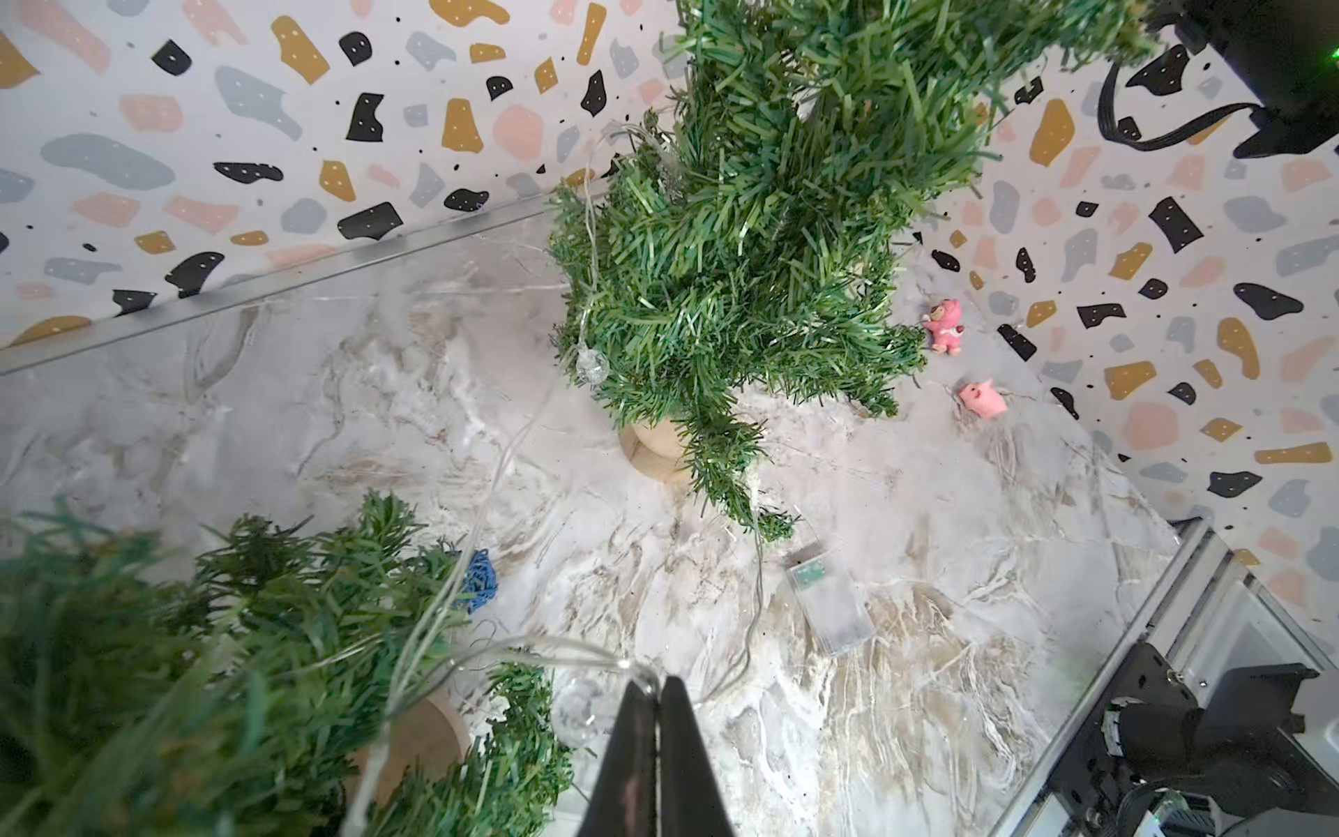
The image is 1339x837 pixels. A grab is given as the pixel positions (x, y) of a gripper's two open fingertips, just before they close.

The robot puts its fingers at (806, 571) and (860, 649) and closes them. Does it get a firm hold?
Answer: No

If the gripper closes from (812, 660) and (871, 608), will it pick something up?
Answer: Yes

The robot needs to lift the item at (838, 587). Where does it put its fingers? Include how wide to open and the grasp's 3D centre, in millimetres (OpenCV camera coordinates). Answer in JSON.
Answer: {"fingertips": [[810, 552], [860, 653]], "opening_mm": 90, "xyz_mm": [160, 144, 434]}

